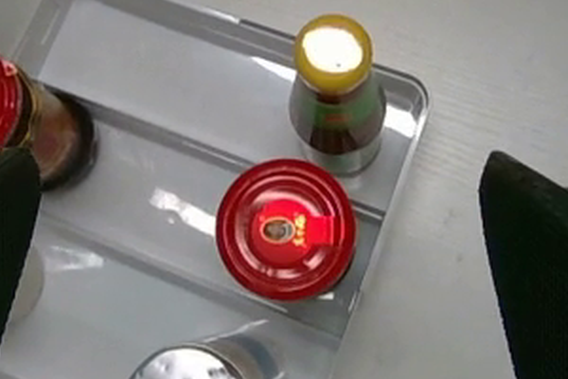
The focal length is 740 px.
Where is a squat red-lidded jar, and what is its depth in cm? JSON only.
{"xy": [284, 218], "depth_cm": 34.7}
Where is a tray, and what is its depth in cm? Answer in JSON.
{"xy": [184, 86], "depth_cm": 51.2}
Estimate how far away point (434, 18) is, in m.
0.515
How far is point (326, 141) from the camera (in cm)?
38.4
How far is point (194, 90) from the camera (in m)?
0.511
